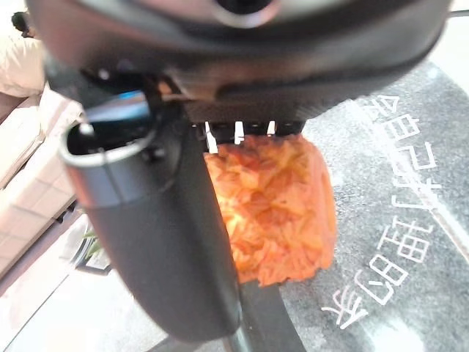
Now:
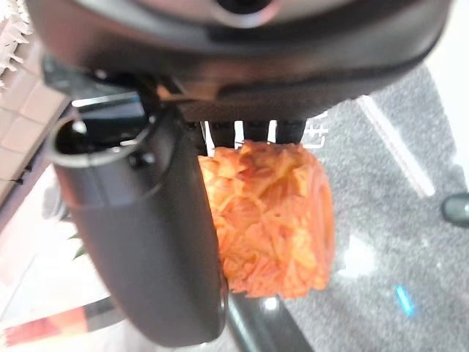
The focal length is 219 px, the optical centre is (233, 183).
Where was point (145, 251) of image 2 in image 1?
moved
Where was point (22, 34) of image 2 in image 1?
hidden
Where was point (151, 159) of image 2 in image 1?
moved
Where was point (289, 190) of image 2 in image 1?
moved
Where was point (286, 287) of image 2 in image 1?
moved
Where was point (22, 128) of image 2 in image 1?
hidden
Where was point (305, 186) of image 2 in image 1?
moved
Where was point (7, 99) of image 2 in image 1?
hidden
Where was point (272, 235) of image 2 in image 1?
moved
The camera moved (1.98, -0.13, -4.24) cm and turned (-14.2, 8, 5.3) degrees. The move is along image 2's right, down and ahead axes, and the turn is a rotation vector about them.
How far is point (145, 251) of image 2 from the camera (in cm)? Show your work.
Match in image 1: it moved, so can't triangulate
Depth ~ 4.7 cm
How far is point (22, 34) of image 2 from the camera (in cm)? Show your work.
Match in image 1: hidden, so can't triangulate
Depth ~ 81.5 cm
